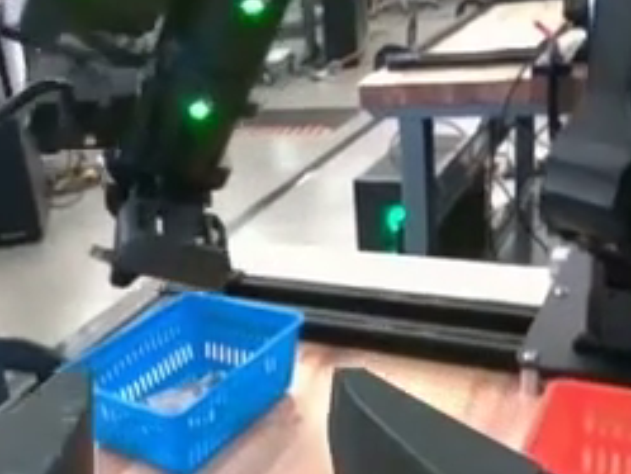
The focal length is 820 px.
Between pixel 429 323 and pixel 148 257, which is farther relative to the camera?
pixel 429 323

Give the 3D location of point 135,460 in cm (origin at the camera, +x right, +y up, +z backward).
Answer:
(-12.1, -15.0, -53.6)

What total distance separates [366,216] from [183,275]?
1845 mm

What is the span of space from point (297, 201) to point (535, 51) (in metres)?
2.00

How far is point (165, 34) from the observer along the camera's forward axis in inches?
14.88

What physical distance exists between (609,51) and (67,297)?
2665 millimetres

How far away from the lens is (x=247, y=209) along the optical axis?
3.56 meters

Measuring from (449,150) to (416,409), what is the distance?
6.456ft

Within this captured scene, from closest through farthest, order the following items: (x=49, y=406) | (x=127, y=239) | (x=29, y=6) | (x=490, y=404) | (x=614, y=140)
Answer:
1. (x=49, y=406)
2. (x=29, y=6)
3. (x=127, y=239)
4. (x=614, y=140)
5. (x=490, y=404)

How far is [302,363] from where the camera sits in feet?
2.13

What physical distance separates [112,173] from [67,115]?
0.152 feet

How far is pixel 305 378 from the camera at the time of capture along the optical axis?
0.63 meters

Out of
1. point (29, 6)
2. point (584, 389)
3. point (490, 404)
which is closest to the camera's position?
point (29, 6)

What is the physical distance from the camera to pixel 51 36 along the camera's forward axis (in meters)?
0.35

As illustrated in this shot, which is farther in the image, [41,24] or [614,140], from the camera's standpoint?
[614,140]

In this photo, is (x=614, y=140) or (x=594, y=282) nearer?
(x=614, y=140)

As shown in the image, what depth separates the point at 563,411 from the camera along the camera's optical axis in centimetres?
48.9

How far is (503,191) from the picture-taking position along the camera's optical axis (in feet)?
9.19

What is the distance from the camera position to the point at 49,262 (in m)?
3.28

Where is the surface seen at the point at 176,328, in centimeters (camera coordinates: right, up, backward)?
(-11.0, -7.2, -63.7)

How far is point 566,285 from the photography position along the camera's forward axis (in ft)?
2.24

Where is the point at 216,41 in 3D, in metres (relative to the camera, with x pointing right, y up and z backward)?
(-0.046, 0.089, -0.379)

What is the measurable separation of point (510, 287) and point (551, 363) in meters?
0.14
